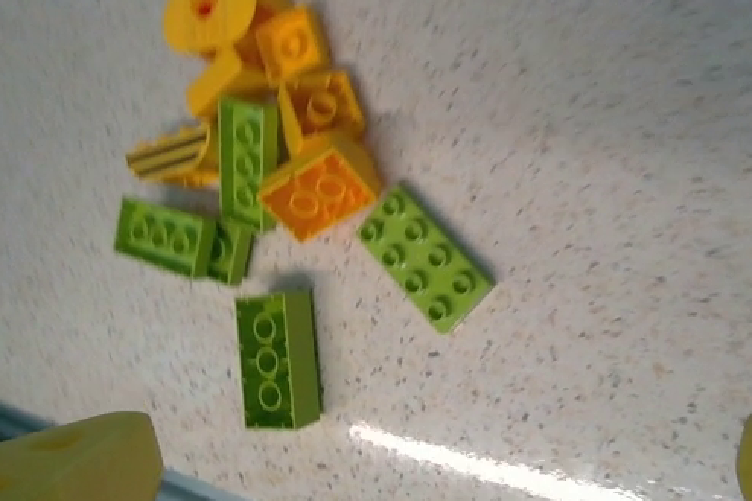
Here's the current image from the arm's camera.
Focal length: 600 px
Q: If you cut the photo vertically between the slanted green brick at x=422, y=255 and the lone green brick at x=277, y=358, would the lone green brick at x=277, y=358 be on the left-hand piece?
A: Yes.
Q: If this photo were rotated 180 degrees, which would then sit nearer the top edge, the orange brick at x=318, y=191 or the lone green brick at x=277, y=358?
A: The lone green brick.
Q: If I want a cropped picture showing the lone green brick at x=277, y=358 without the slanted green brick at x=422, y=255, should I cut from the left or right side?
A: Right.
